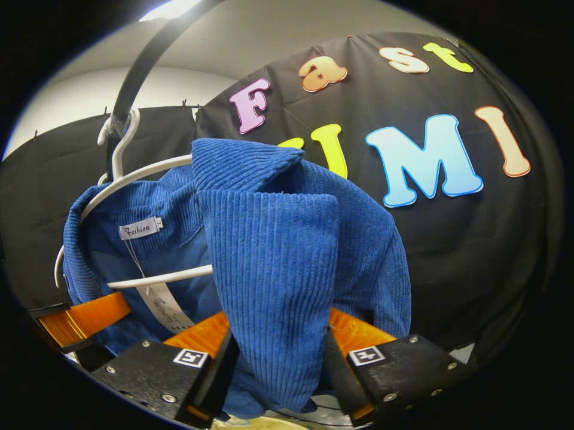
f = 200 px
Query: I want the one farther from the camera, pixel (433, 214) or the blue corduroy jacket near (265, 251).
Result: pixel (433, 214)
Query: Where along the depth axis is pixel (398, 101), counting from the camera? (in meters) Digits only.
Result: 0.496
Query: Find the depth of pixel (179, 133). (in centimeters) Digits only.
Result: 100.8
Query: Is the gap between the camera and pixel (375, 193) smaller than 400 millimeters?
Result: No.
